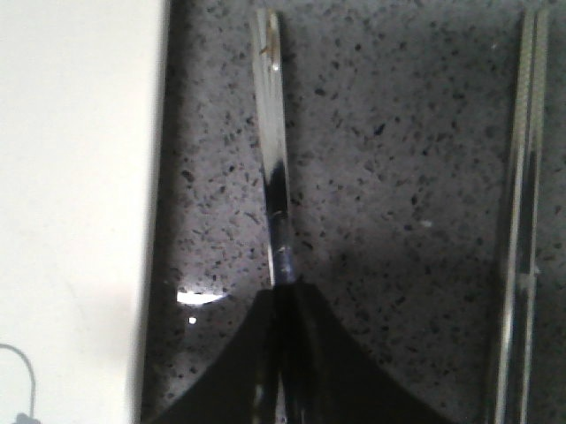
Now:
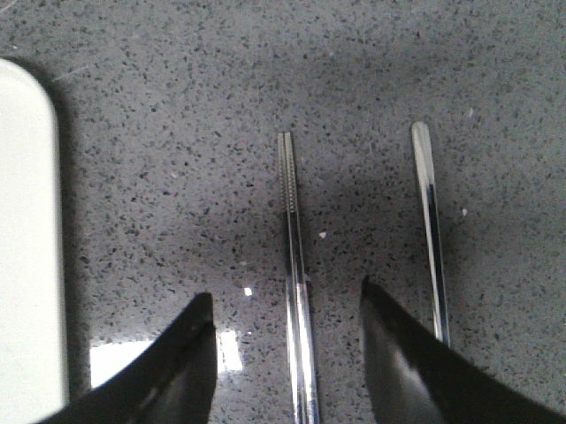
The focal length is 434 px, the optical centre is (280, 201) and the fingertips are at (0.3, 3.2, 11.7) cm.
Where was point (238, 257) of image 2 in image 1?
[420, 212]
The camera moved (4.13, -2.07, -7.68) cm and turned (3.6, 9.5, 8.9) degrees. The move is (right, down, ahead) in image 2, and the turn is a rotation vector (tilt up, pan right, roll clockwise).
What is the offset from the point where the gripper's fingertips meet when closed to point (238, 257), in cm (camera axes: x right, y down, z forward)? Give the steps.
Same point in image 1: (420, 212)
Lens distortion: small
With the camera's turn undone = (420, 212) rotated by (-3.6, -9.5, -8.9) degrees = (346, 223)
Shift in x = 346 - 238 = 108 px
Pixels from centre = 346 - 280 = 66 px
Depth = (focal length * move right - pixels from centre * move ahead) / shift = (434 * 4.13 - 66 * (-7.68)) / 108 = (1792.42 - (-506.88)) / 108 = 2299.3 / 108 = 21.3 cm
Right of the camera = (x - centre x) * depth / focal length = (238 - 280) * 21.3 / 434 = -2.1 cm
Down from the camera = (y - centre y) * depth / focal length = (257 - 201) * 21.3 / 434 = 2.7 cm
From the fingertips = (right, down, depth) - fingertips = (-2.1, 2.7, 21.3) - (0.3, 3.2, 11.7) = (-2.4, -0.5, 9.6) cm
Between the fingers? no
